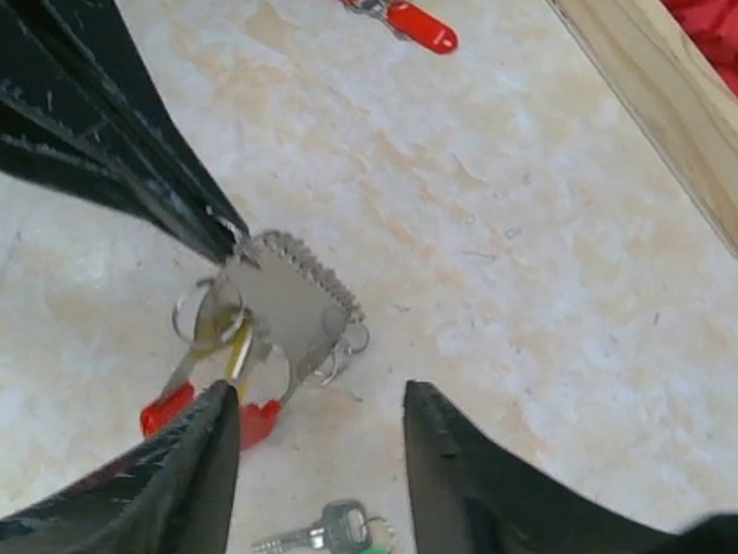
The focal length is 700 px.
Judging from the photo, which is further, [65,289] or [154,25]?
[154,25]

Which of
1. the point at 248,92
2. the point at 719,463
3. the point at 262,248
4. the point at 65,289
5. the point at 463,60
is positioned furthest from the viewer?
the point at 463,60

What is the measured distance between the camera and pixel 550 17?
46.6 cm

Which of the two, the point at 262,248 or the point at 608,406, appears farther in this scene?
the point at 608,406

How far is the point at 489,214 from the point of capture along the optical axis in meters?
0.396

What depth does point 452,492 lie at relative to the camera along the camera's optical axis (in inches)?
3.46

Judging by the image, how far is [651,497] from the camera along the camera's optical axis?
1.140ft

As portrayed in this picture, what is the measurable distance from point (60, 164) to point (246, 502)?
17.5cm

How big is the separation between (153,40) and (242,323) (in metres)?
0.251

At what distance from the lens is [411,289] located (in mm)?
369

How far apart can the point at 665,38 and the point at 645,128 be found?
0.183 ft

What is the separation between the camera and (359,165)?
39.3 centimetres

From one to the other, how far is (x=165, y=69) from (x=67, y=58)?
0.791ft

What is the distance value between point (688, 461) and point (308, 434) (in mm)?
194

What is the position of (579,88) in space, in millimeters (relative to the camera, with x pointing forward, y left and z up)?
(446, -131, 117)

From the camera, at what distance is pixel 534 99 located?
436 millimetres

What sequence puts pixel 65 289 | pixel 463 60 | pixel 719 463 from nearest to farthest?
pixel 65 289 < pixel 719 463 < pixel 463 60

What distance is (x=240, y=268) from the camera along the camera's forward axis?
0.208m

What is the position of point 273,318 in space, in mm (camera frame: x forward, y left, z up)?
(222, 31, -13)

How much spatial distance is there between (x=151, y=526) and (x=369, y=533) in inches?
10.15

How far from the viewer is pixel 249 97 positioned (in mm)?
397

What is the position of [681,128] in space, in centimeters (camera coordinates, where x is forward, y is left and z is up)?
(41.4, -18.1, 8.6)
